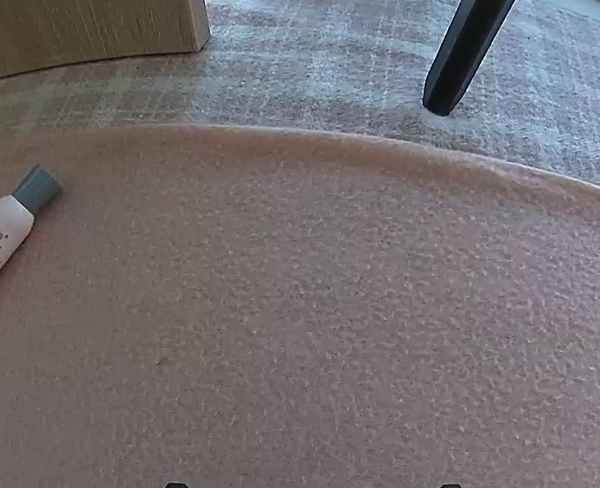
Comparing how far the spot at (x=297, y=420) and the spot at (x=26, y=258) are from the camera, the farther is the spot at (x=26, y=258).
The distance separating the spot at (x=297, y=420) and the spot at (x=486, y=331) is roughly 6.5 centimeters.
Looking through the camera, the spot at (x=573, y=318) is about 13.6 centimeters away.
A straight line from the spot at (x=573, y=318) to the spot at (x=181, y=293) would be 13.0 centimeters long.
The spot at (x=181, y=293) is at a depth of 15.1 centimeters.
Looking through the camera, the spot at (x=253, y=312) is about 14.6 centimeters away.
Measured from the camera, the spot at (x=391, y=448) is 12.3 centimeters away.
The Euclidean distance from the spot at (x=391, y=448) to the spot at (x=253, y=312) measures 5.9 centimeters.
